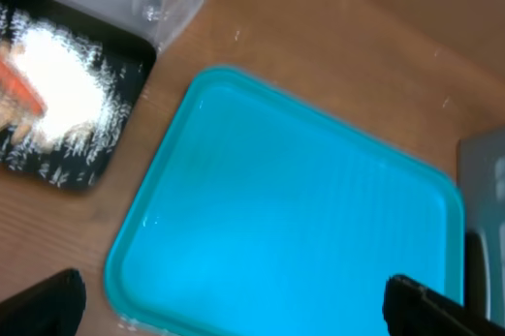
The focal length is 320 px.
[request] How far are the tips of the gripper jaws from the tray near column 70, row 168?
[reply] Around 0.274 m to the tray near column 70, row 168.
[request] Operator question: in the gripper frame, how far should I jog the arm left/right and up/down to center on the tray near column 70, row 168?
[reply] It's 0.164 m to the left and 0.059 m down.
